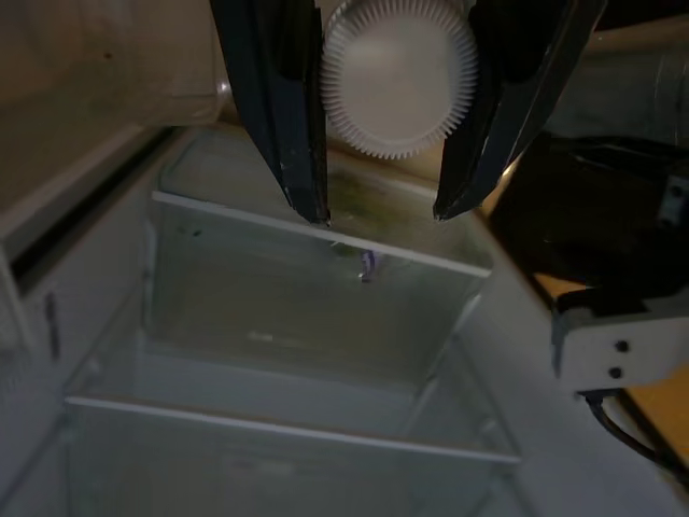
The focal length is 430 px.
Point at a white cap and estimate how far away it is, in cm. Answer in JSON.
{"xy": [398, 77], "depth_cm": 7.7}
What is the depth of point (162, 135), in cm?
50.0
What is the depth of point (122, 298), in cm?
43.9
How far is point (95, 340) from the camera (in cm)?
38.4
